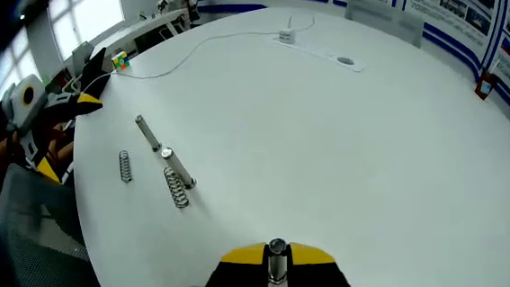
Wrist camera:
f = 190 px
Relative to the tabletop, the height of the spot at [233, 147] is 0.0 cm.
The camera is 17.6 cm above the tabletop.
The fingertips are 3.8 cm off the tabletop.
